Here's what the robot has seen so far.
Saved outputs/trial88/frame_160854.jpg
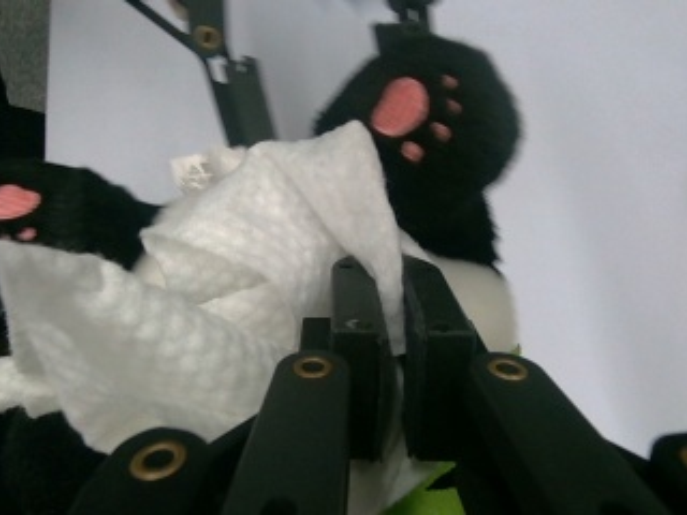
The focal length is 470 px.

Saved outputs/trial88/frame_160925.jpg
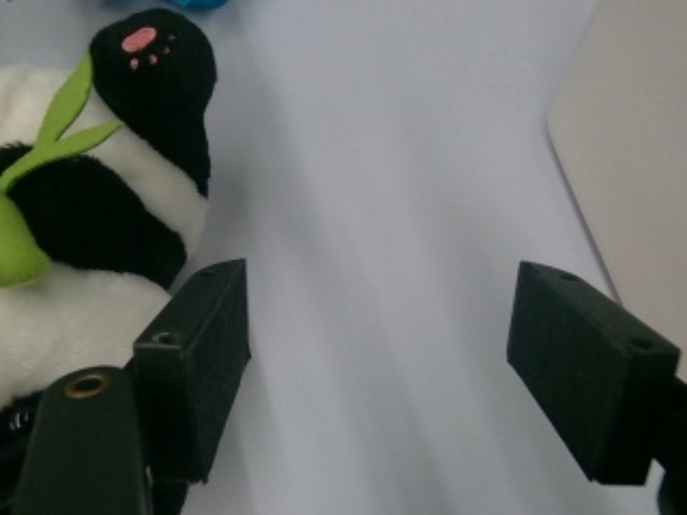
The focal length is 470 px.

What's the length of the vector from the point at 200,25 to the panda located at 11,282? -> ~282 millimetres
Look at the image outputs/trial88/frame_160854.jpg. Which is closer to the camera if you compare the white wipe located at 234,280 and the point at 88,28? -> the white wipe located at 234,280
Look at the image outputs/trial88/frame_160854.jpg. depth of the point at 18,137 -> ~337 millimetres
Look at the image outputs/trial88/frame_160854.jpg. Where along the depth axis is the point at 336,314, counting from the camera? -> ~82 millimetres
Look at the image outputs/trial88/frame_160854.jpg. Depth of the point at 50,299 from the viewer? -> ~86 millimetres
